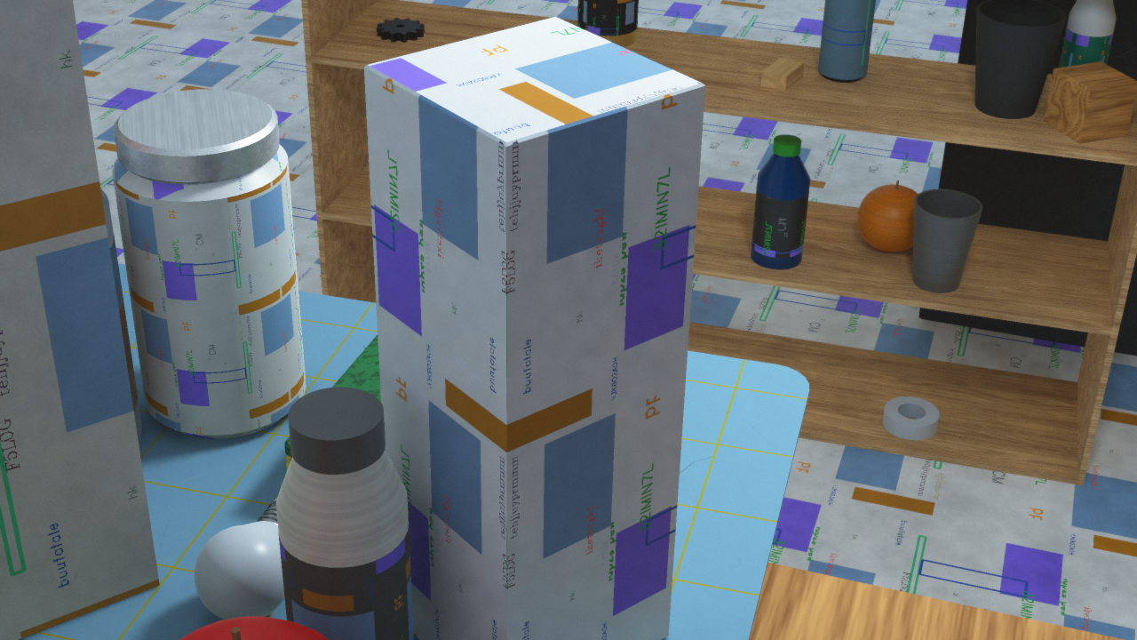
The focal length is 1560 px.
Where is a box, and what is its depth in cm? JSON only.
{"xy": [535, 326], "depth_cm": 45.7}
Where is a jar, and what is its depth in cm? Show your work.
Position in the image: (210, 260)
Edges: (189, 89), (238, 436)
Size in the image = √((238 − 189)² + (436 − 89)²) = 350 px
Real size ≈ 14.7 cm
Distance = focal length × real size ÷ size in the image = 1560 × 14.7 ÷ 350 = 65.5 cm
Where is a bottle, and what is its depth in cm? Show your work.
Position in the image: (344, 521)
Edges: (277, 517), (407, 511)
Size in the image = √((407 − 277)² + (517 − 511)²) = 130 px
Real size ≈ 4.1 cm
Distance = focal length × real size ÷ size in the image = 1560 × 4.1 ÷ 130 = 49.2 cm
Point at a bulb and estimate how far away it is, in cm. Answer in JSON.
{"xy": [242, 569], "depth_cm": 55.2}
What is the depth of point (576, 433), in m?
0.489
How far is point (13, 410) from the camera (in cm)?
52.0
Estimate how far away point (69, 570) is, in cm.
56.1
